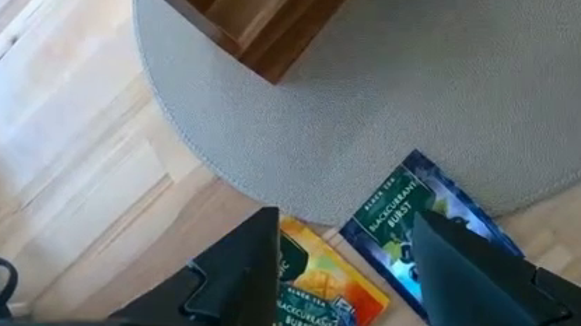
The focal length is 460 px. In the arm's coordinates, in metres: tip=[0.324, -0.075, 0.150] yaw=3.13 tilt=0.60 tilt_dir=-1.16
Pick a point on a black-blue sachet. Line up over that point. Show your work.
Black-blue sachet: at (396, 213)
Going straight down, the gripper lands at: (404, 238)
Offset right in the picture ≈ -0.003 m
Offset up in the picture ≈ 0.014 m
Picture right, in the arm's axes = (cos(yaw), sin(yaw)) = (cos(3.13), sin(3.13)) = (-1.000, 0.012)
Picture up, in the arm's axes = (-sin(yaw), cos(yaw)) = (-0.012, -1.000)
Move = offset right · picture right + offset up · picture up = -0.003 · (-1.000, 0.012) + 0.014 · (-0.012, -1.000) = (0.003, -0.014) m
New position = tip + move = (0.324, -0.075) + (0.003, -0.014) = (0.327, -0.089) m
Length of the move = √(0.003² + (-0.014)²) = 0.014 m
Lined up to begin with (within 0.02 m)? 0.014 < 0.02, so yes
